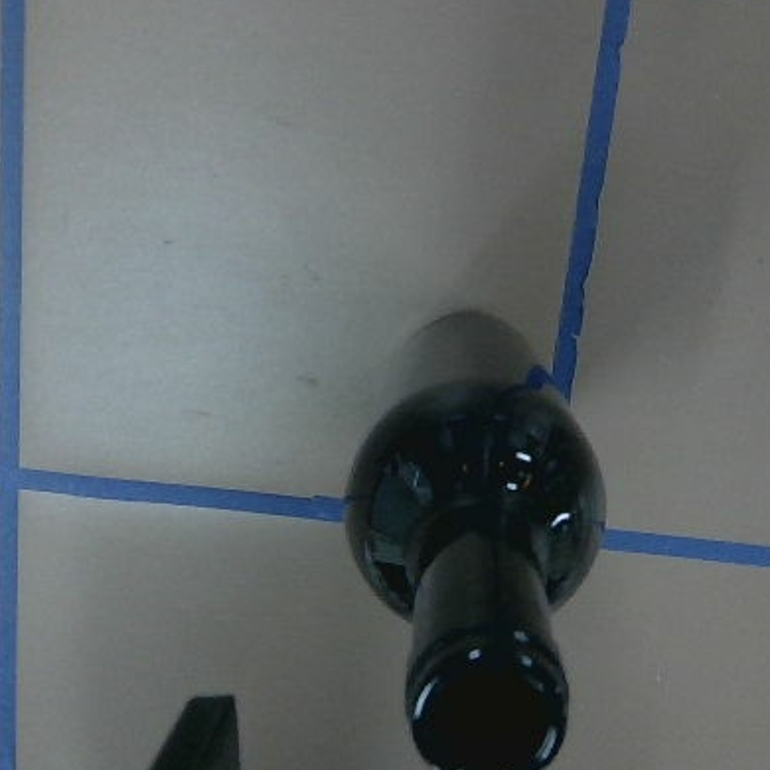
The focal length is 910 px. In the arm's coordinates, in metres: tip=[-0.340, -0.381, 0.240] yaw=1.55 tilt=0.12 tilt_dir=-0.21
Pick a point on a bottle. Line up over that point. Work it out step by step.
Bottle: pixel (476, 500)
Where the gripper would land: (510, 713)
Offset right in the image: about -0.005 m
Offset up in the image: about 0.017 m
Image right, in the arm's axes = (cos(yaw), sin(yaw)) = (cos(1.55), sin(1.55)) = (0.021, 1.000)
Image up, in the arm's axes = (-sin(yaw), cos(yaw)) = (-1.000, 0.021)
Move = offset right * image right + offset up * image up = -0.005 * (0.021, 1.000) + 0.017 * (-1.000, 0.021) = (-0.017, -0.005) m
Target = tip + move = (-0.340, -0.381) + (-0.017, -0.005) = (-0.357, -0.386) m
Distance to move = sqrt((-0.017)^2 + (-0.005)^2) = 0.018 m
Lined up before the move (within 0.02 m)? 0.018 < 0.02, so yes
